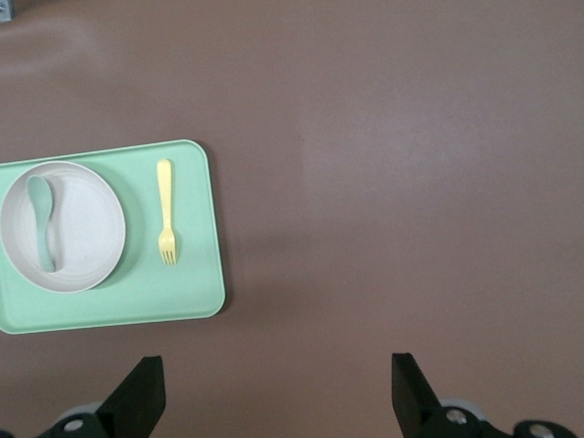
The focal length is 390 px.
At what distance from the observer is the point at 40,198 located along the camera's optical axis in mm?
597

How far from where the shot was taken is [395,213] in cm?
55.4

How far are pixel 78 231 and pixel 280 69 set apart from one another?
39.2cm

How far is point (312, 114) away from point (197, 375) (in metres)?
0.43

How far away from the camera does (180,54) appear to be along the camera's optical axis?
0.57 m

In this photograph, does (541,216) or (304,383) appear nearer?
(541,216)

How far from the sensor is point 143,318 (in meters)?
0.60

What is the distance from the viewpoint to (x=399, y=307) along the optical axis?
1.847 feet

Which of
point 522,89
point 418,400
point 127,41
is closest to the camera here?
point 418,400

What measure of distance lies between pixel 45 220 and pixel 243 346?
0.36 m

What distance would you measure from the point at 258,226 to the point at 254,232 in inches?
0.43

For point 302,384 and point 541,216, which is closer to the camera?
point 541,216

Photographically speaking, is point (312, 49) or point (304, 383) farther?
point (304, 383)

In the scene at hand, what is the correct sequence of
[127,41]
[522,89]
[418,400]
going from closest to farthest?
[418,400]
[522,89]
[127,41]

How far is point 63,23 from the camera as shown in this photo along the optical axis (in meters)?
0.59

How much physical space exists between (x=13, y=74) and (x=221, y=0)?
34.3 cm

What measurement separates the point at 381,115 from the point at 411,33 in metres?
0.12

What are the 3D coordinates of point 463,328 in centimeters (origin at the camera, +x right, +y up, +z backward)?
(24.9, -15.9, -55.4)

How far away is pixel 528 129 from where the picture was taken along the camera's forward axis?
52.4 cm

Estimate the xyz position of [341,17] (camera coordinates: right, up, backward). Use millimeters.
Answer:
(69, 284, -542)

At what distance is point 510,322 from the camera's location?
0.55 metres

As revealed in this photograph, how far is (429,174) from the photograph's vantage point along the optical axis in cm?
54.4

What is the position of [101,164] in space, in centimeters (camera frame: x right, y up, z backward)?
(-28.9, 8.2, -59.5)
